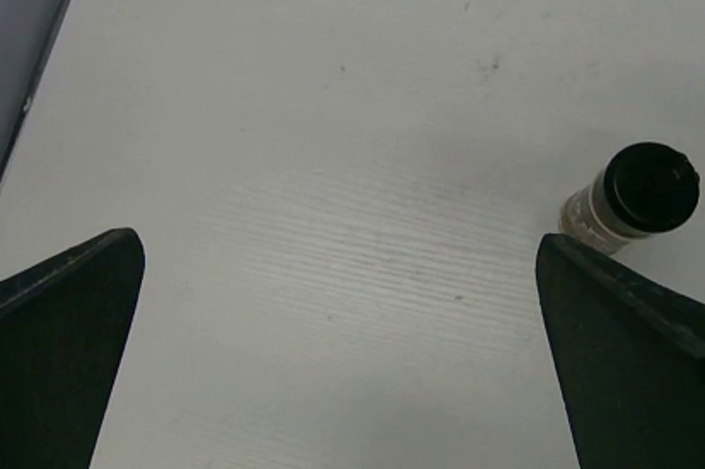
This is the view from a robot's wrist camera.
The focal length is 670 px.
Q1. distance left right from fingers to the black-capped jar seen at (646,193)?
A1. 12.7cm to the right.

Q2. How far does the hand have to reach forward to get level with the black-capped jar seen at (646,193)?
A2. Approximately 9.3cm.

